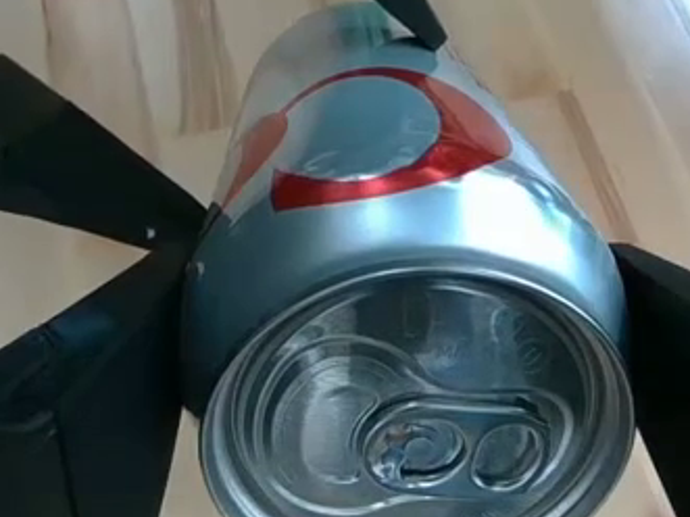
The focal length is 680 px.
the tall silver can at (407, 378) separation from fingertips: 2.6 centimetres.
